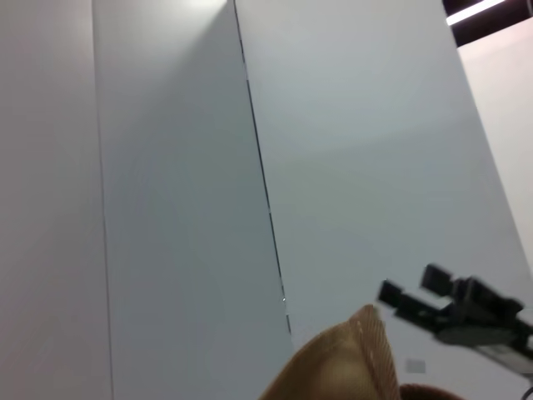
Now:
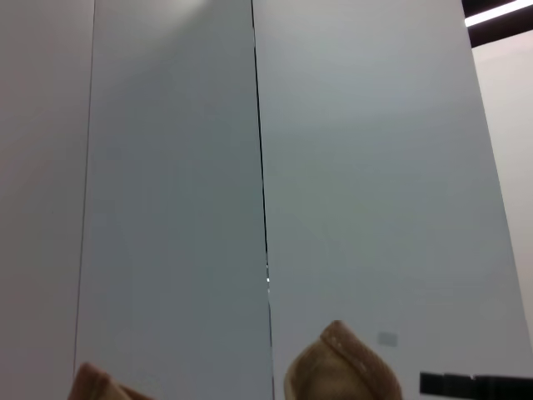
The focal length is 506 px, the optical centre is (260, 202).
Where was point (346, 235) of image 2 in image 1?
[362, 262]
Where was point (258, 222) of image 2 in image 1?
[272, 256]
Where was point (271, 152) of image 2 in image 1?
[277, 185]
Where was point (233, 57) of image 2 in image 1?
[231, 94]
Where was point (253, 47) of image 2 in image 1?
[249, 82]
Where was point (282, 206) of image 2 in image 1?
[295, 237]
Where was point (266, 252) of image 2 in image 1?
[283, 285]
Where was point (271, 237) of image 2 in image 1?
[286, 269]
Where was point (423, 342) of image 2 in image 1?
[452, 366]
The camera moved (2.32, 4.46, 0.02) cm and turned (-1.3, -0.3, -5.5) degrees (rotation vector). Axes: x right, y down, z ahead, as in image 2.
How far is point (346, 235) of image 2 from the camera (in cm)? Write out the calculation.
Same point in image 1: (362, 262)
Lens distortion: small
Corrected for the turn = (362, 262) rotated by (1.3, 0.3, 5.5) degrees = (359, 260)
Parallax in y = 260 - 235 = 25 px
Pixels from centre = 260 - 202 = 58 px
Depth = (focal length · move down - pixels from centre · move ahead) / parallax = (506 · 4.46 - 58 · 0.02) / 25 = (2256.76 - 1.16) / 25 = 2255.6 / 25 = 90.2 cm
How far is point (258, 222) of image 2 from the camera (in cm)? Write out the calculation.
Same point in image 1: (272, 256)
Lens distortion: small
Corrected for the turn = (272, 256) rotated by (1.3, 0.3, 5.5) degrees = (270, 245)
Parallax in y = 245 - 222 = 23 px
Pixels from centre = 245 - 202 = 43 px
Depth = (focal length · move down - pixels from centre · move ahead) / parallax = (506 · 4.46 - 43 · 0.02) / 23 = (2256.76 - 0.86) / 23 = 2255.9 / 23 = 98.1 cm
